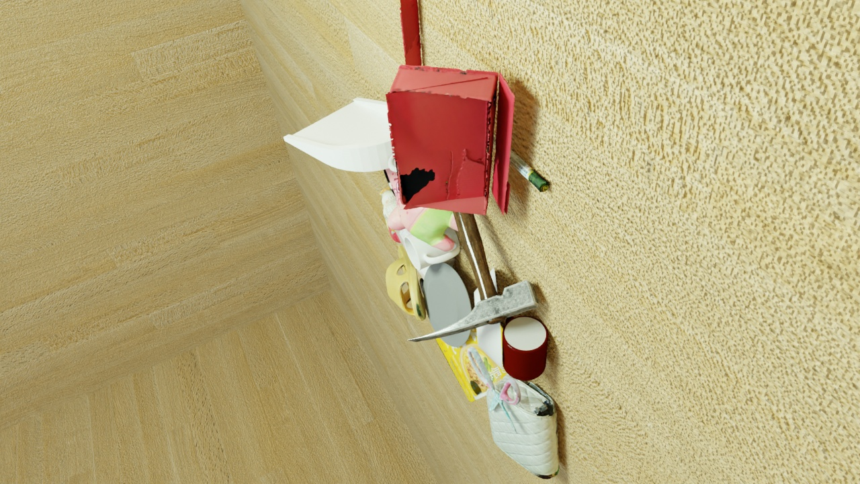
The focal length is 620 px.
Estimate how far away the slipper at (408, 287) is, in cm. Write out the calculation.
Edge pixels: (397, 244), (412, 315)
Real span across the line of sight ≈ 16.7 cm
Span in pixels = √((412 - 397)² + (315 - 244)²) = 73 px
Depth = focal length · real span / span in pixels = 620 · 16.7 / 73 = 141.8 cm
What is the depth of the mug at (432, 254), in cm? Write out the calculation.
Edge pixels: (407, 255), (455, 231)
Real span across the line of sight ≈ 10.7 cm
Span in pixels = √((455 - 407)² + (255 - 231)²) = 54 px
Depth = focal length · real span / span in pixels = 620 · 10.7 / 54 = 122.9 cm
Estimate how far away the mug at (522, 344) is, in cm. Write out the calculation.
Edge pixels: (525, 316), (525, 380)
Real span across the line of sight ≈ 10.7 cm
Span in pixels = 380 - 316 = 64 px
Depth = focal length · real span / span in pixels = 620 · 10.7 / 64 = 103.7 cm
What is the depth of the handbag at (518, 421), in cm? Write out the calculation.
Edge pixels: (532, 383), (532, 473)
Real span across the line of sight ≈ 17.1 cm
Span in pixels = 473 - 383 = 90 px
Depth = focal length · real span / span in pixels = 620 · 17.1 / 90 = 117.8 cm
